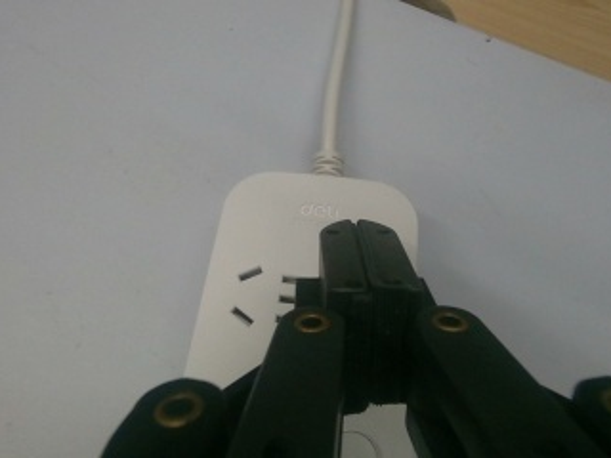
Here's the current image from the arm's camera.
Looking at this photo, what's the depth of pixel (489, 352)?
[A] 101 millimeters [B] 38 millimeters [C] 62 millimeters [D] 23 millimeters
[C]
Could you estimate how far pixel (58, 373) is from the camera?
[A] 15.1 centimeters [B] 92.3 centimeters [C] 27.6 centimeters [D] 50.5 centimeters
[A]
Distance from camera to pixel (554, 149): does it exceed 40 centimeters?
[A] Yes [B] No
[B]
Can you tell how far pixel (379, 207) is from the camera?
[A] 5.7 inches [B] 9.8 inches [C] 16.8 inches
[A]
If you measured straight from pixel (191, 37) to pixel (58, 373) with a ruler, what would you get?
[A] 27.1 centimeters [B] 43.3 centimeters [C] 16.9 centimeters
[C]
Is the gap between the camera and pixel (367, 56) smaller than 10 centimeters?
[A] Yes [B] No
[B]
